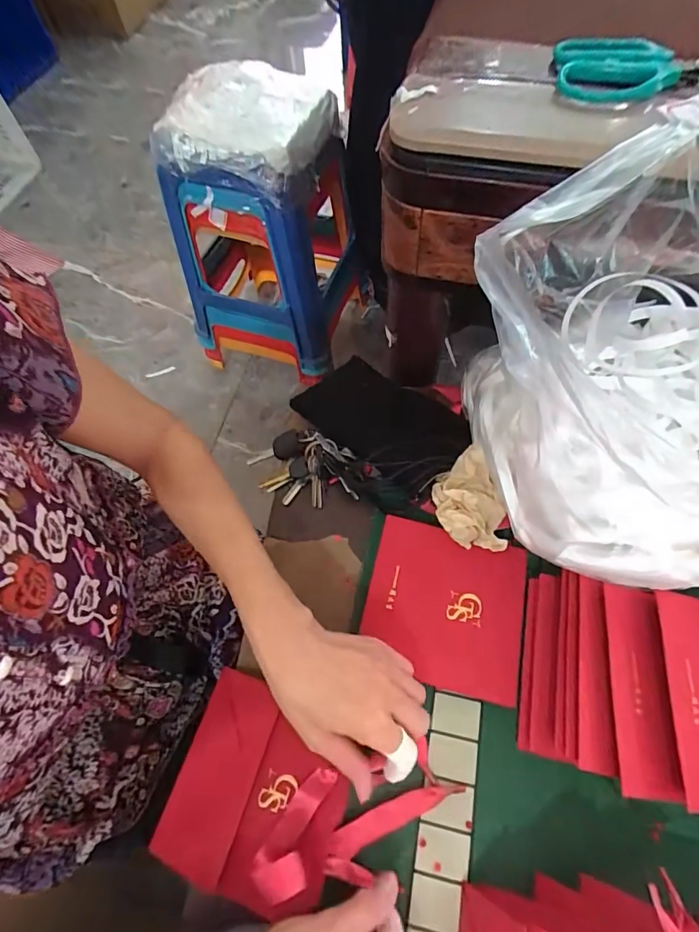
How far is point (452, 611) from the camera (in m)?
0.41
